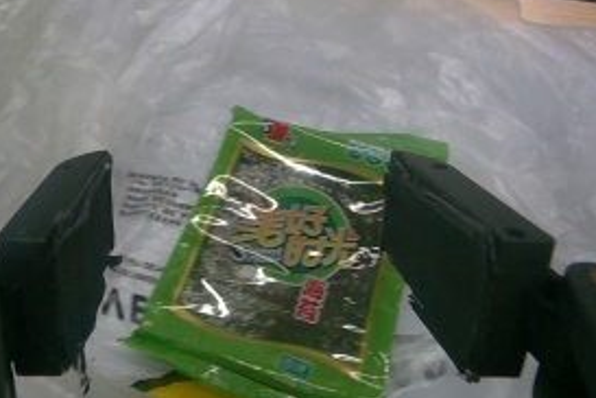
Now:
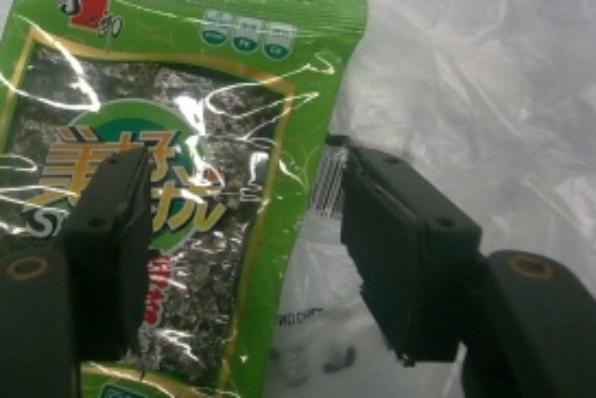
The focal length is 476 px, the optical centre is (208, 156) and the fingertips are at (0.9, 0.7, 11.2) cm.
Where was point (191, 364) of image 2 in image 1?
[339, 353]
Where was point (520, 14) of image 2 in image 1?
[546, 159]
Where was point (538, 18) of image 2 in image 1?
[557, 162]
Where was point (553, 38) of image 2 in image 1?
[567, 174]
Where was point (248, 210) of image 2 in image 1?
[374, 260]
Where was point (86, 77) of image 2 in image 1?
[272, 170]
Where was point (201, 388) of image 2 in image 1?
[346, 368]
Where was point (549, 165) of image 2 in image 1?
[570, 244]
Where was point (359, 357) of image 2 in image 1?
[447, 369]
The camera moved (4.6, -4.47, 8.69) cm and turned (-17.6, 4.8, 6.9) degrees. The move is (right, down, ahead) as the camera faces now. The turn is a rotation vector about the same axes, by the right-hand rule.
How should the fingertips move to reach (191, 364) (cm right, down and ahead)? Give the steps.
In image 1: (339, 353)
Lens distortion: small
Corrected for the turn = (339, 353) rotated by (17.6, -4.8, -6.9) degrees = (302, 182)
Shift in y = 182 - 364 = -182 px
Pixels from centre = 182 - 156 = 26 px
Depth = (focal length * move down - pixels from centre * move ahead) / shift = (476 * (-4.47) - 26 * 8.69) / (-182) = (-2127.72 - 225.94) / (-182) = -2353.66 / (-182) = 12.9 cm
Right of the camera = (x - centre x) * depth / focal length = (191 - 208) * 12.9 / 476 = -0.5 cm
Down from the camera = (y - centre y) * depth / focal length = (364 - 156) * 12.9 / 476 = 5.6 cm
Offset = (right, down, depth) - fingertips = (-0.5, 5.6, 12.9) - (0.9, 0.7, 11.2) = (-1.4, 4.9, 1.7) cm
Between the fingers? no
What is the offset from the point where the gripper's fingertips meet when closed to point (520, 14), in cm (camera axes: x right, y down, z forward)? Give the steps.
In image 1: (546, 159)
Lens distortion: small
Corrected for the turn = (546, 159) rotated by (17.6, -4.8, -6.9) degrees = (496, -27)
Shift in y = -27 - 14 = -41 px
Pixels from centre = -27 - 156 = -183 px
Depth = (focal length * move down - pixels from centre * move ahead) / shift = (476 * (-4.47) - (-183) * 8.69) / (-41) = (-2127.72 - (-1590.27)) / (-41) = -537.45 / (-41) = 13.1 cm
Right of the camera = (x - centre x) * depth / focal length = (520 - 208) * 13.1 / 476 = 8.6 cm
Down from the camera = (y - centre y) * depth / focal length = (14 - 156) * 13.1 / 476 = -3.9 cm
Offset = (right, down, depth) - fingertips = (8.6, -3.9, 13.1) - (0.9, 0.7, 11.2) = (7.7, -4.6, 1.9) cm
Between the fingers? no
